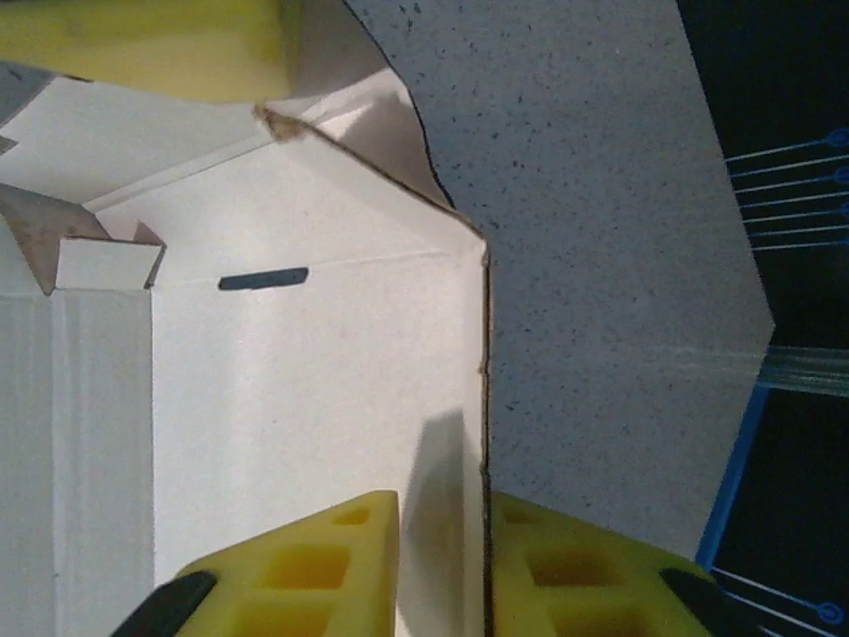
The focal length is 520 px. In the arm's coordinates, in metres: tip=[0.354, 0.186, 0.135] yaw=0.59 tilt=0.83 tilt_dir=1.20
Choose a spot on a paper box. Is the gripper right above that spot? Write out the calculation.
Paper box: at (246, 297)
Going straight down, the gripper lands at: (431, 515)
Offset right in the image ≈ -0.005 m
Offset up in the image ≈ 0.041 m
Image right, in the arm's axes = (cos(yaw), sin(yaw)) = (cos(0.59), sin(0.59)) = (0.831, 0.556)
Image up, in the arm's axes = (-sin(yaw), cos(yaw)) = (-0.556, 0.831)
Move = offset right · image right + offset up · image up = -0.005 · (0.831, 0.556) + 0.041 · (-0.556, 0.831) = (-0.027, 0.031) m
Goal = tip + move = (0.354, 0.186) + (-0.027, 0.031) = (0.327, 0.217) m
Distance to move = √((-0.027)² + 0.031²) = 0.041 m
Lined up (within 0.02 m)? 0.041 ≥ 0.02, so no
